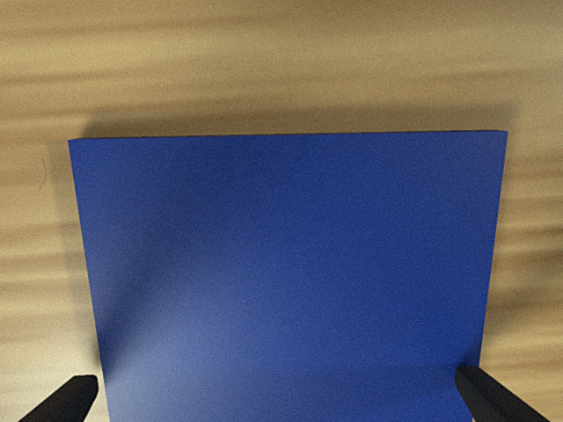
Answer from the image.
What depth does the camera see the point at (x=499, y=352) at?
[A] 9.5cm [B] 14.0cm
A
For this image, determine the depth of the tile located at (x=288, y=272).
[A] 26.7cm [B] 4.6cm [C] 14.9cm [D] 8.3cm
D
Where along the depth axis is the point at (x=461, y=216), counting from the camera?
[A] 8.1cm [B] 14.4cm [C] 4.6cm
A
How far away from the viewer does the point at (x=334, y=108) sit?
[A] 8.0cm [B] 37.3cm [C] 3.7cm [D] 17.2cm
A
If I'm looking through this camera, how far away is the point at (x=51, y=259)?
[A] 18.5cm [B] 8.5cm
B
what is distance of the point at (x=18, y=394) to the camera
[A] 6.1cm [B] 9.3cm
B
I'd like the distance from the camera to the point at (x=211, y=44).
[A] 28.1cm [B] 14.6cm [C] 7.6cm
C
Along the viewing direction, how far away is the point at (x=45, y=141)?
[A] 35.6cm [B] 16.8cm [C] 3.7cm [D] 7.9cm
D
